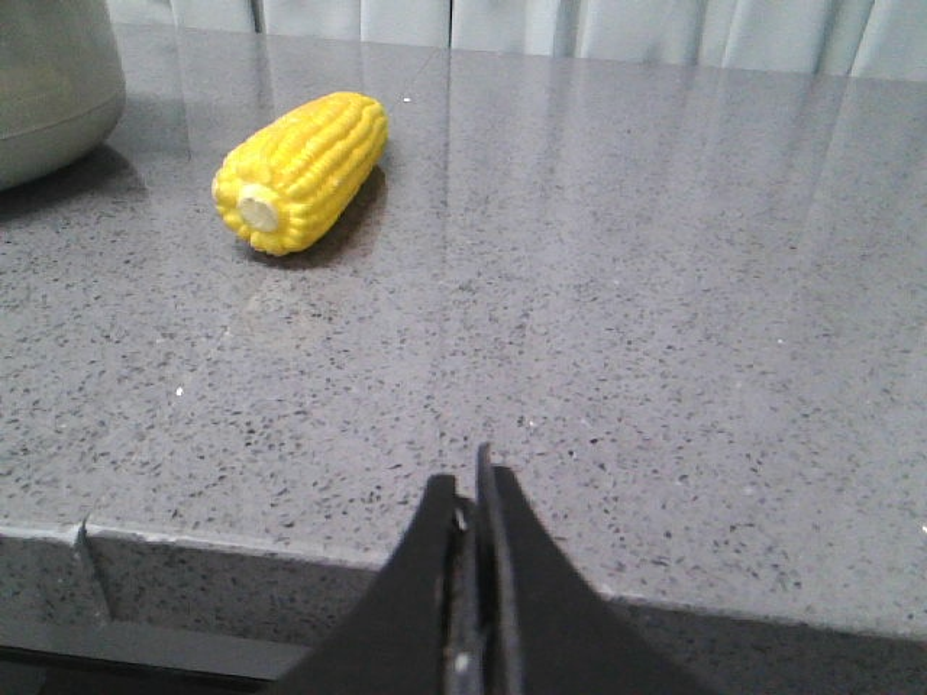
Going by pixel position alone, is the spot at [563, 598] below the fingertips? yes
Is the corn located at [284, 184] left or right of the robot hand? left
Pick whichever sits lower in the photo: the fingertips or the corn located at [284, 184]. the fingertips
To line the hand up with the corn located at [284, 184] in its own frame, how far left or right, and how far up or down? left 7.5 cm and up 2.4 cm
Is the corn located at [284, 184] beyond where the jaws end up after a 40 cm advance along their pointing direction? no
